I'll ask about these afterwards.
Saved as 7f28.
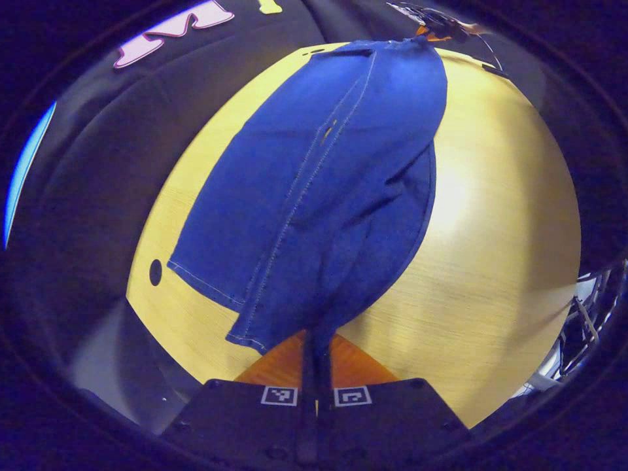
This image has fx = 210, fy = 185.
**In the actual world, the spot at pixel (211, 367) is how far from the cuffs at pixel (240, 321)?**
About 0.122m

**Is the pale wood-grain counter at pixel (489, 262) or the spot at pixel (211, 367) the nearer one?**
The pale wood-grain counter at pixel (489, 262)

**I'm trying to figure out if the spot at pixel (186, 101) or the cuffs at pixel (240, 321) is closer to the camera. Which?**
The cuffs at pixel (240, 321)

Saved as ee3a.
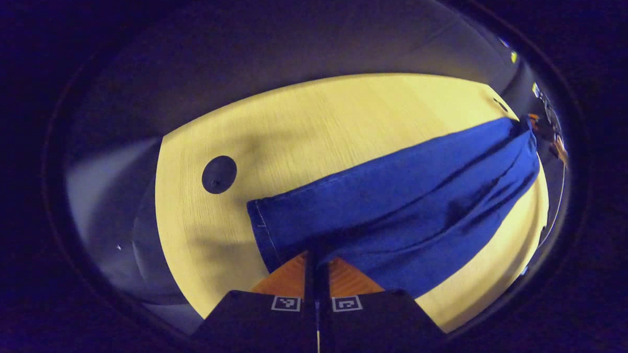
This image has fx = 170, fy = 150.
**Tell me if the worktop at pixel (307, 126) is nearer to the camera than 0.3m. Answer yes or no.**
Yes

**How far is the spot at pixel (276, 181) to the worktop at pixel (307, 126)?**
About 0.085m

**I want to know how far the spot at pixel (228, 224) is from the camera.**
About 0.163m

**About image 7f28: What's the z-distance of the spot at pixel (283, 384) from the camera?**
About 0.073m

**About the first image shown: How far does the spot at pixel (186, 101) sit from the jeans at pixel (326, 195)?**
About 0.429m

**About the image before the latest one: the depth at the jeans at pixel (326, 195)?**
About 0.216m

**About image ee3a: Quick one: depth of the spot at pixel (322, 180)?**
About 0.169m

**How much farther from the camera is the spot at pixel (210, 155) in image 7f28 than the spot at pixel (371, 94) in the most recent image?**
0.128m

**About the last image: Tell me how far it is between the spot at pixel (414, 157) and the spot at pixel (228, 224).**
About 0.229m

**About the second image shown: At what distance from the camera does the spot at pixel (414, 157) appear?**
About 0.169m

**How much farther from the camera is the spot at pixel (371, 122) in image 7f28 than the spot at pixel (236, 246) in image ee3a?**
0.072m

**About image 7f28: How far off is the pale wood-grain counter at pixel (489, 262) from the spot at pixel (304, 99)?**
About 0.380m

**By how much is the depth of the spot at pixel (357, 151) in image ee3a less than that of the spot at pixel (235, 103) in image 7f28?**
0.210m

